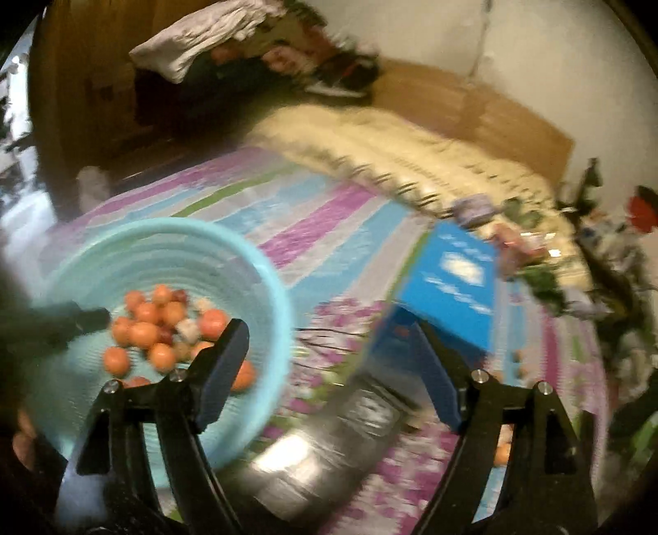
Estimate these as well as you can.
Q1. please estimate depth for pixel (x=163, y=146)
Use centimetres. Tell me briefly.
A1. The estimated depth of pixel (x=163, y=146) from the camera is 102.1 cm.

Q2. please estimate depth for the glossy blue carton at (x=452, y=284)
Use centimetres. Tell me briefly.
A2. The estimated depth of the glossy blue carton at (x=452, y=284) from the camera is 19.1 cm.

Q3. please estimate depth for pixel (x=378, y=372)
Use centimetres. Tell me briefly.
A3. The estimated depth of pixel (x=378, y=372) from the camera is 21.4 cm.

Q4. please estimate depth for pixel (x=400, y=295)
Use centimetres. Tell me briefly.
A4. The estimated depth of pixel (x=400, y=295) from the camera is 17.1 cm.

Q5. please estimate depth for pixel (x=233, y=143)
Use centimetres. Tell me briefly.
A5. The estimated depth of pixel (x=233, y=143) from the camera is 115.6 cm.

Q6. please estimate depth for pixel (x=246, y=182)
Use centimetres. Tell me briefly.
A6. The estimated depth of pixel (x=246, y=182) from the camera is 63.9 cm.

